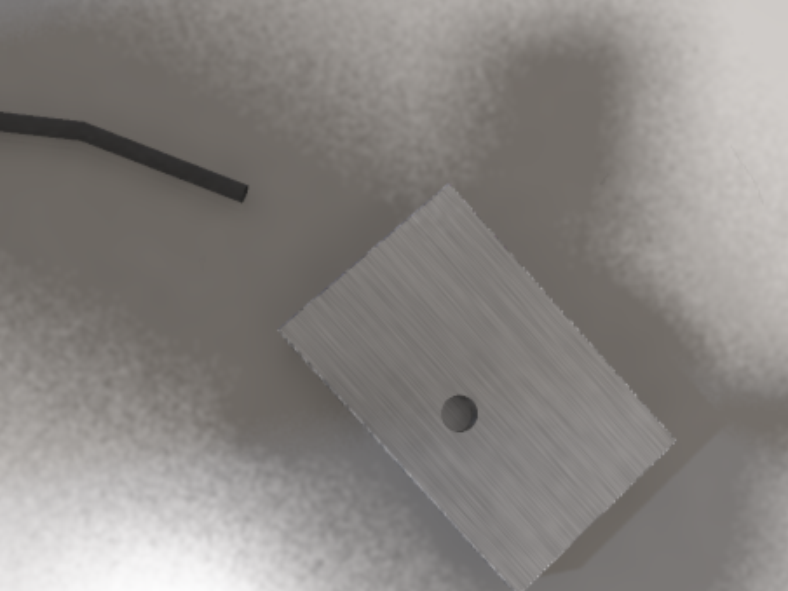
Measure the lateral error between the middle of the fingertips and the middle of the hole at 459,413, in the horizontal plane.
about 3 cm
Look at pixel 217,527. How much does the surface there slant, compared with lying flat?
about 0°
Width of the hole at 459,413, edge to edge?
about 1 cm
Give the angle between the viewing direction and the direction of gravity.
about 9°
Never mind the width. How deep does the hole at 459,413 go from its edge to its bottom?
about 1 cm
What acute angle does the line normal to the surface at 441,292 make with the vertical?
about 0°
